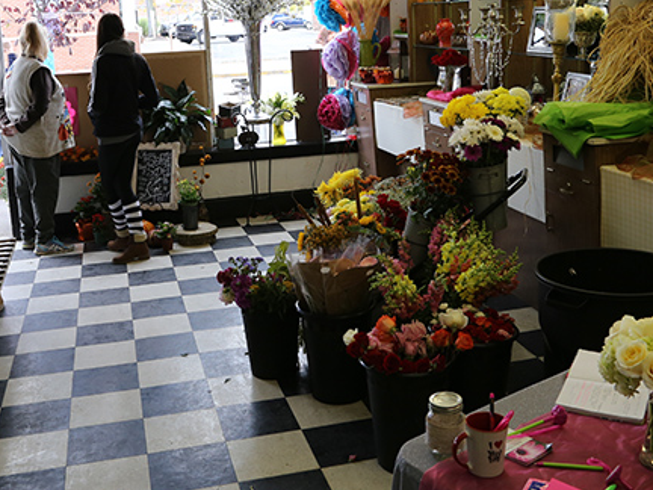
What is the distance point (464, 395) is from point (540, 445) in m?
1.56

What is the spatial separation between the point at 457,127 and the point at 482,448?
8.81 ft

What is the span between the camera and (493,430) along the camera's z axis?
1.96 m

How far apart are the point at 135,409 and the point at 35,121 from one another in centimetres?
325

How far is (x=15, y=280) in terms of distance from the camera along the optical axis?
6.30 meters

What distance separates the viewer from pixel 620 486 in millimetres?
1923

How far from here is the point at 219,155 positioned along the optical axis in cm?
770

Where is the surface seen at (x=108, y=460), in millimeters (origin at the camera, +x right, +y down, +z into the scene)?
(-948, 930, 3690)

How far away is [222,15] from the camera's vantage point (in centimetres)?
801

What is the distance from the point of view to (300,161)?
797 cm

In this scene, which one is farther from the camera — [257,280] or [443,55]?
[443,55]

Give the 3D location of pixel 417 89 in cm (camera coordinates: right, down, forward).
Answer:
(84, -143, 766)

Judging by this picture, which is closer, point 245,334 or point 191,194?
point 245,334

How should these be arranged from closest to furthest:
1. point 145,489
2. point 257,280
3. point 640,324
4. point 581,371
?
1. point 640,324
2. point 581,371
3. point 145,489
4. point 257,280

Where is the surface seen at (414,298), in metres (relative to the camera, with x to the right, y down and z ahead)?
(0.37, 0.22, 3.57)

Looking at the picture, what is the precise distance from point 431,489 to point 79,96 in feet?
20.7

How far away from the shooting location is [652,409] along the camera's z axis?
195 centimetres

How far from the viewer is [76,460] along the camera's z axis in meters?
3.70

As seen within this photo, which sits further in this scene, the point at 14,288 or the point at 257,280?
the point at 14,288

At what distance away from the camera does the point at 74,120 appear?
24.4ft

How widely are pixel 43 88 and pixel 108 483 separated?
3.90m

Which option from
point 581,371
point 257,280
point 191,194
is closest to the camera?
point 581,371

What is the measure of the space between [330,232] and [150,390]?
4.35 ft
